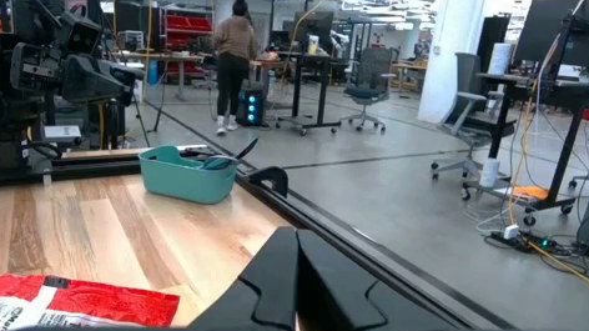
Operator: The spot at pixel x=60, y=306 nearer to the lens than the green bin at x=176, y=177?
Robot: Yep.
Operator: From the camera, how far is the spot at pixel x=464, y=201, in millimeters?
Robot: Looking through the camera, the spot at pixel x=464, y=201 is about 3521 mm away.
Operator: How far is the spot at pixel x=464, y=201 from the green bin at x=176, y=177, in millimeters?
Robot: Straight-line distance, the spot at pixel x=464, y=201 to the green bin at x=176, y=177: 3318 mm.
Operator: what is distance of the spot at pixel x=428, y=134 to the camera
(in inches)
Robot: Along the camera's viewing axis, the spot at pixel x=428, y=134 is 226.0 in out.
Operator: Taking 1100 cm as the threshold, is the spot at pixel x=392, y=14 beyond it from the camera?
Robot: Nope.
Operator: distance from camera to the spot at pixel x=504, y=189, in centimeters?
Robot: The distance between the lens and the spot at pixel x=504, y=189 is 346.4 cm.
